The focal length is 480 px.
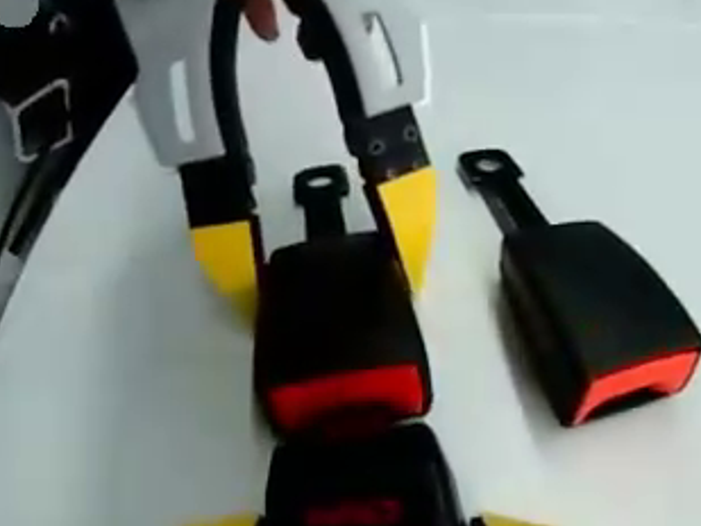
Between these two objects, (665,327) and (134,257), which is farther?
(134,257)

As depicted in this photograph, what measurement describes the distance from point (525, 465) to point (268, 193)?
0.603 ft

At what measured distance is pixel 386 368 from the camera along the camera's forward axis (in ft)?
0.413

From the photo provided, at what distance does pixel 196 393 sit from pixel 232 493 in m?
0.044

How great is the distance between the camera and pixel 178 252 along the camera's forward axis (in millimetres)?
227

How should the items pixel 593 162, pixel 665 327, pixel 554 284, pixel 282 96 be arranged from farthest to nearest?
1. pixel 282 96
2. pixel 593 162
3. pixel 554 284
4. pixel 665 327

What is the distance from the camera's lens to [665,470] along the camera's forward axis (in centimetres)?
11.7

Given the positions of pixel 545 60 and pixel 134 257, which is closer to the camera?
pixel 134 257

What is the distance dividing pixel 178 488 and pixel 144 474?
1.5 cm

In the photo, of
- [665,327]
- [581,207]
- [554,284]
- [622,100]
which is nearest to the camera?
[665,327]

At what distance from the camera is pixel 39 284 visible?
0.753 ft

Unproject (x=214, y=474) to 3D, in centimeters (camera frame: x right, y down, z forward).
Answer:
(-4.5, 6.8, 14.1)

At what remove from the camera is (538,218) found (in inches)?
7.87

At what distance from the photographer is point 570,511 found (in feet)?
0.380

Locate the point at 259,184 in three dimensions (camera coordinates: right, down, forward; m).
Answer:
(-0.050, -0.044, 0.259)

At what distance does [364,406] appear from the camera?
0.129m

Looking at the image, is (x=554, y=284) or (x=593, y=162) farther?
(x=593, y=162)

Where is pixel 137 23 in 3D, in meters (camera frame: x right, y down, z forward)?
(-0.068, -0.079, 0.130)

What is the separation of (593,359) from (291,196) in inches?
6.77

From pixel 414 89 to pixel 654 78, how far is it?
0.308 meters

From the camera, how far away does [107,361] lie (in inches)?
7.16

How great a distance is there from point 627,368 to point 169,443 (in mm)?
150

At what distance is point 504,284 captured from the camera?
0.175 meters
